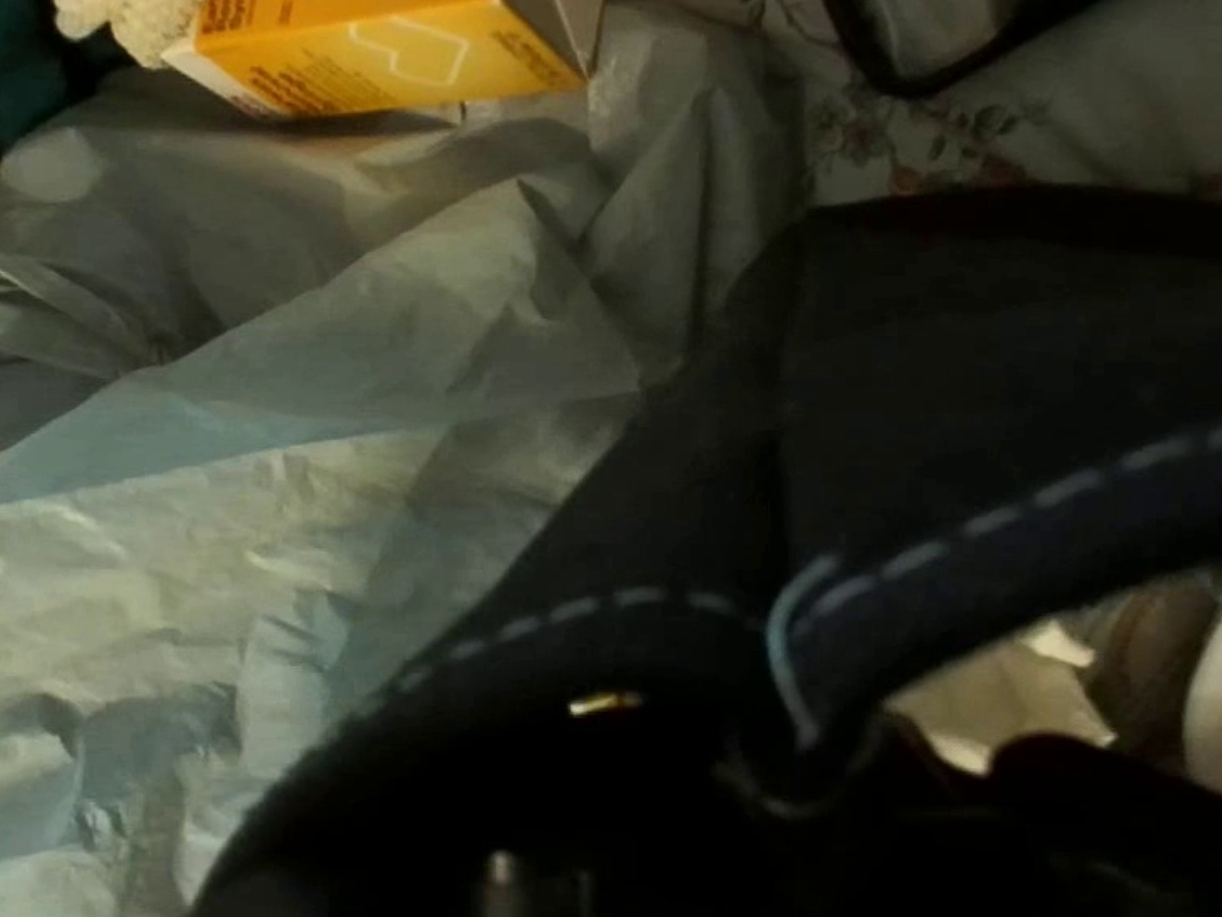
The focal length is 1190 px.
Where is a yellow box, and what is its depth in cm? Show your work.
Pixel: (343, 31)
Endpoints: (191, 33), (597, 33)
Span in pixels = 597 − 191 = 406 px
True span ≈ 12.3 cm
Distance = focal length × true span ÷ span in pixels = 1190 × 12.3 ÷ 406 = 36.1 cm
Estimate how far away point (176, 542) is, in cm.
28.5
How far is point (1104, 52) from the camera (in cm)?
28.5
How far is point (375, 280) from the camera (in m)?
0.34
